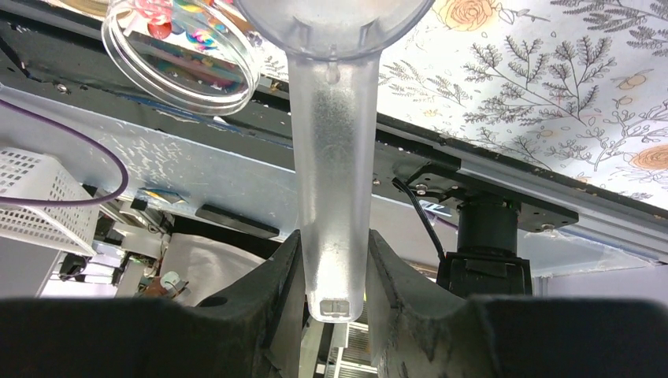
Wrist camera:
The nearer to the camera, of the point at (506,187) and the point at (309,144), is the point at (309,144).
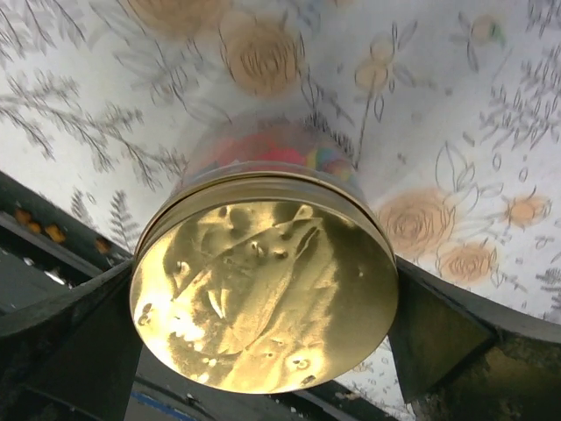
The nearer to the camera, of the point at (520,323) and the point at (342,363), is the point at (520,323).
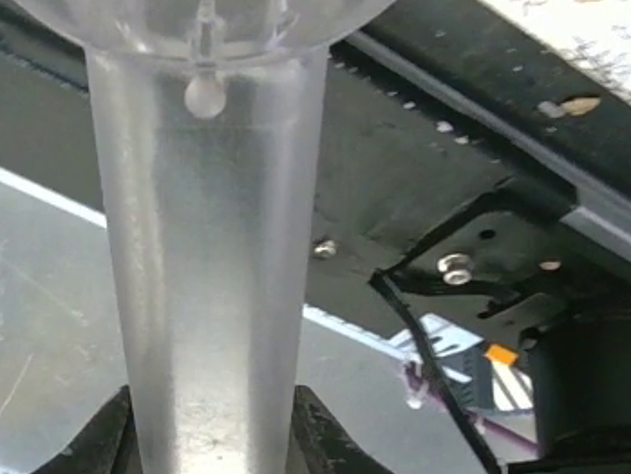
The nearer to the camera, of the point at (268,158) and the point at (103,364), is the point at (268,158).
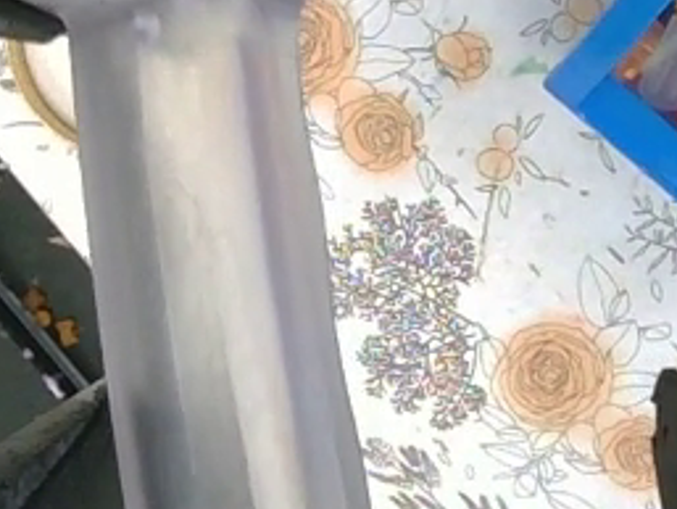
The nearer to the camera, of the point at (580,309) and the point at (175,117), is the point at (175,117).
